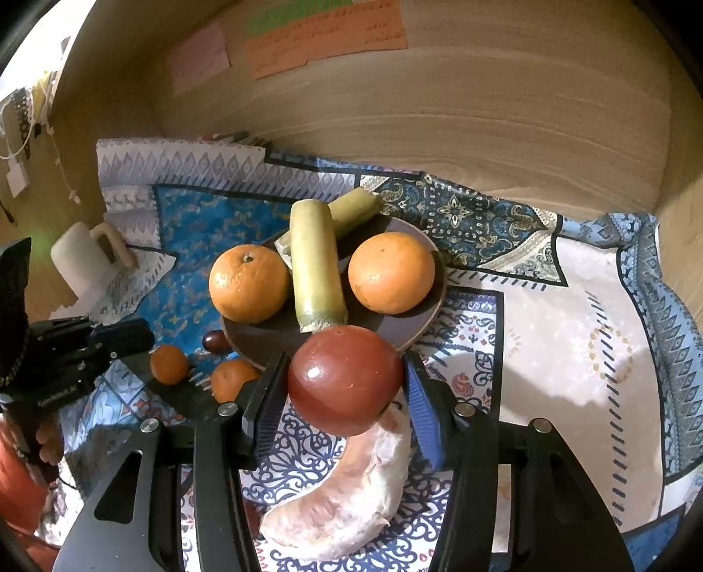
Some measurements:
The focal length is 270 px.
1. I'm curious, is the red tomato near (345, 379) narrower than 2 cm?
no
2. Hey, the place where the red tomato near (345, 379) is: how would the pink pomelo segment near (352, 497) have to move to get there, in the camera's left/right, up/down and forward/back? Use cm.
left by 0.3, up by 6.7 and back by 0.6
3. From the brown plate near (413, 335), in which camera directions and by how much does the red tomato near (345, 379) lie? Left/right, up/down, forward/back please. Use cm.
left by 4.4, down by 0.5 and back by 7.1
